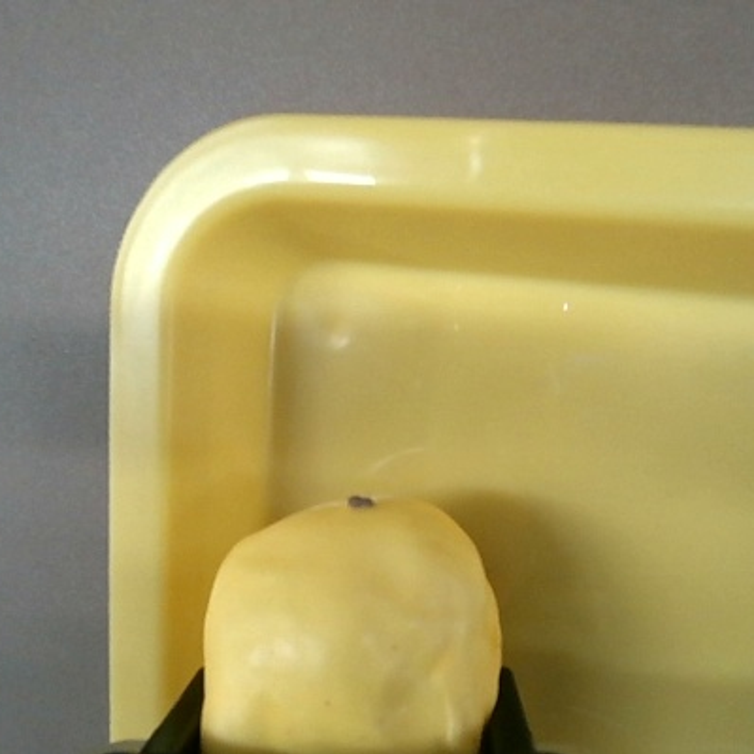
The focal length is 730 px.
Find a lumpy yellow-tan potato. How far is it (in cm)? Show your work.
Pixel: (353, 639)
Opposite edges: (206, 701), (492, 701)
Size in the image = 492 - 206 = 286 px
Actual size: about 5.2 cm
Depth = focal length * actual size / size in the image = 730 * 5.2 / 286 = 13.3 cm
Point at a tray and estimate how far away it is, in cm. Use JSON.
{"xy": [685, 362], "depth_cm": 15.6}
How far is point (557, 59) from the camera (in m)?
0.146
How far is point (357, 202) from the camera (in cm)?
14.9
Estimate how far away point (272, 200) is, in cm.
15.2
